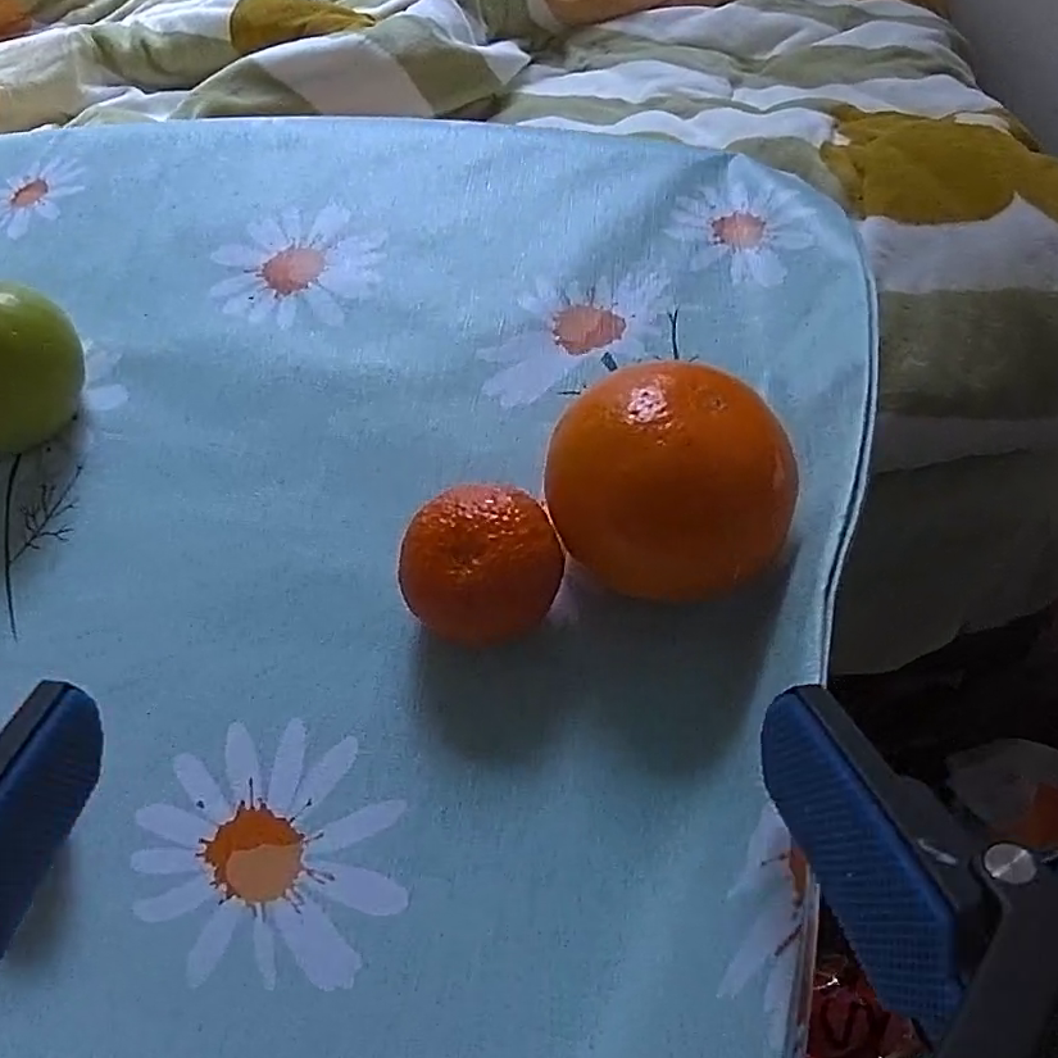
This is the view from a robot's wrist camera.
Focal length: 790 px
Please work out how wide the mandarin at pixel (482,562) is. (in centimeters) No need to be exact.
approx. 4 cm

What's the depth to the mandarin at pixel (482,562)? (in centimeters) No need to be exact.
approx. 17 cm

